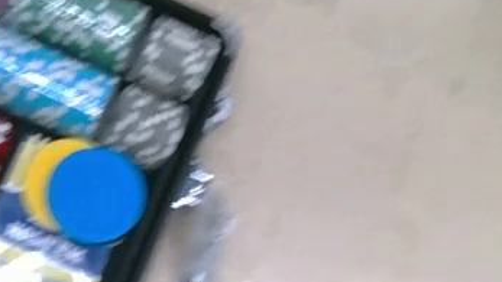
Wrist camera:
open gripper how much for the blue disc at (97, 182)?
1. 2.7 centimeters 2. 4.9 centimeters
2
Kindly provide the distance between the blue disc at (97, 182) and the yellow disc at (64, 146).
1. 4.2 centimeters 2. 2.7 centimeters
2
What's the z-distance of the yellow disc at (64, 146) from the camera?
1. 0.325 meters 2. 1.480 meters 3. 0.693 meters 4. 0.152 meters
1
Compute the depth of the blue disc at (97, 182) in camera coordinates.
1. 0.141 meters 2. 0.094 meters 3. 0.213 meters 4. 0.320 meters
4
